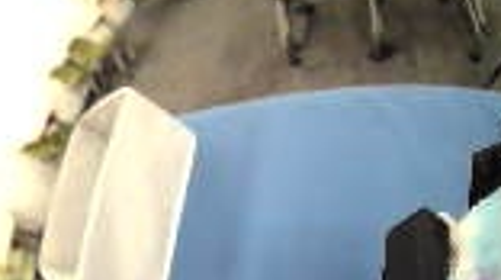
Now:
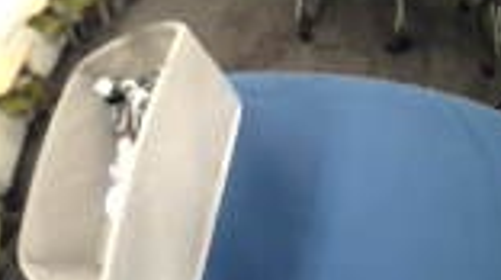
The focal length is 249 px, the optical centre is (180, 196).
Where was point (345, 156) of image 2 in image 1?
[269, 166]
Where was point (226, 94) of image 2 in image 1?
[178, 134]
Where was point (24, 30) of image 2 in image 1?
[48, 82]
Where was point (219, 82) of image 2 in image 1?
[171, 125]
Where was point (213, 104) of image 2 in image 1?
[165, 143]
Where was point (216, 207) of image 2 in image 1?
[178, 219]
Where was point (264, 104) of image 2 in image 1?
[213, 136]
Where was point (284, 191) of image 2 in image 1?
[225, 201]
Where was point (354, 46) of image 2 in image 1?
[342, 61]
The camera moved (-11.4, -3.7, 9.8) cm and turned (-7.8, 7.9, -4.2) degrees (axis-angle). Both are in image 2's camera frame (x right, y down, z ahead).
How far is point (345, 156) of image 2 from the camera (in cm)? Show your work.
In image 1: (269, 166)
Lens distortion: too large to triangulate
Depth: about 27.0 cm
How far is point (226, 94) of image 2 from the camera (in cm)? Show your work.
In image 1: (178, 134)
Lens distortion: too large to triangulate
Depth: about 31.2 cm
